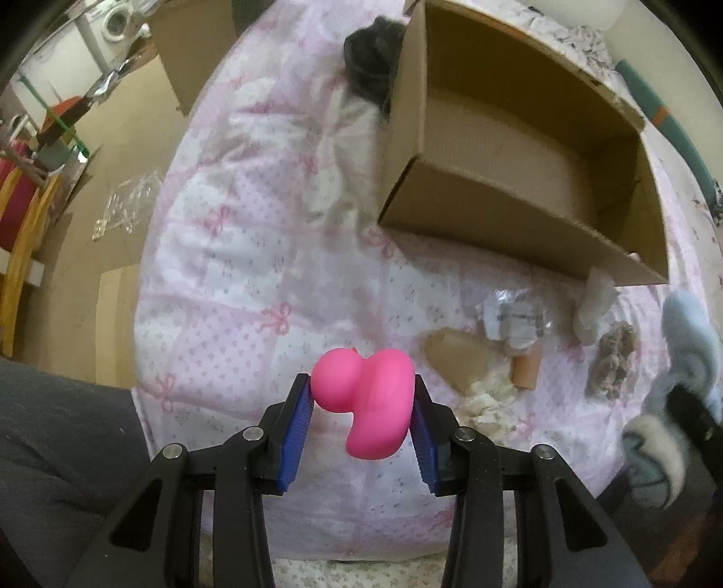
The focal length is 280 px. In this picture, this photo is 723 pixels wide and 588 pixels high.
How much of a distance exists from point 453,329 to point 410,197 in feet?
0.297

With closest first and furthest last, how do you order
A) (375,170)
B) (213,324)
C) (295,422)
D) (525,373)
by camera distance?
(295,422) < (213,324) < (525,373) < (375,170)

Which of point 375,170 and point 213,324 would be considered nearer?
point 213,324

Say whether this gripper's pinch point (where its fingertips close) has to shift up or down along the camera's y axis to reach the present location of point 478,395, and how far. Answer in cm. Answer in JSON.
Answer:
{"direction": "down", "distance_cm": 2.3}

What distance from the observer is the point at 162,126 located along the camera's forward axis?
0.758 metres

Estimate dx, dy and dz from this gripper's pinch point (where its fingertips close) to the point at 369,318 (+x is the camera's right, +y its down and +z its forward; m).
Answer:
(0.008, -0.028, 0.048)

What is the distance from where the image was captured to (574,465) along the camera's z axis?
0.163 meters

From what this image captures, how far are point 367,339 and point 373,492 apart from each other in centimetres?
9.7

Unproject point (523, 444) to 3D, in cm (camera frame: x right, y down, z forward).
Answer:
(12.7, 10.5, 16.7)

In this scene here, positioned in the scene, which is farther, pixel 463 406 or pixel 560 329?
pixel 560 329

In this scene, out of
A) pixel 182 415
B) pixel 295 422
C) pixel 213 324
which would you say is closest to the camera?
pixel 295 422

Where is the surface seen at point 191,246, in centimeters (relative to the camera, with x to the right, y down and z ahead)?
(-12.2, -4.5, 17.4)

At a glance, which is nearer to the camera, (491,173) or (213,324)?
(213,324)

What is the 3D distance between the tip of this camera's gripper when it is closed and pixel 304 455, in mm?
59

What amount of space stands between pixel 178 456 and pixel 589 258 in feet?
0.834

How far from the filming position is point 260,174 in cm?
18.7

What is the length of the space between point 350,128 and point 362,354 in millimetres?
199

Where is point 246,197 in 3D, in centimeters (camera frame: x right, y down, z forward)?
(-8.4, -8.2, 18.4)

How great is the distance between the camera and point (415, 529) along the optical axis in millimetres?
142

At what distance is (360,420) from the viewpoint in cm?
8.8

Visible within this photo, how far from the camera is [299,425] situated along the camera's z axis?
8.8 cm

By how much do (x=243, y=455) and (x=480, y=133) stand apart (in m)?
0.303

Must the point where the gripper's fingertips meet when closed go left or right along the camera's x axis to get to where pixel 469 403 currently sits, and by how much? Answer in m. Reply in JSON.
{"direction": "right", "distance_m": 0.072}

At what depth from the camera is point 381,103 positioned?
22.7 centimetres

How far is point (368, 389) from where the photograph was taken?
0.300 feet

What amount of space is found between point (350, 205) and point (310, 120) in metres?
0.114

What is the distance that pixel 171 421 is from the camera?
131 millimetres
